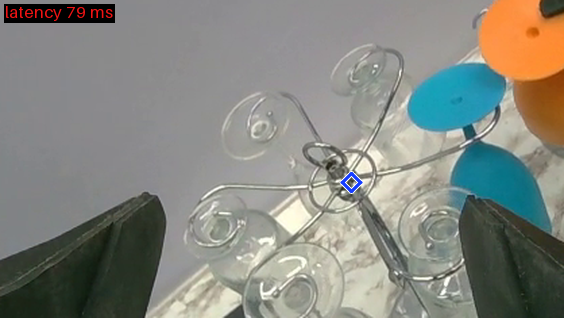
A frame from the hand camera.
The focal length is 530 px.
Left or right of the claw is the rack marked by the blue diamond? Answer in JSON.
{"value": "right"}
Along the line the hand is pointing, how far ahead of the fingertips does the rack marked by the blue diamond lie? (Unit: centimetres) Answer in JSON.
{"value_cm": 15.8}
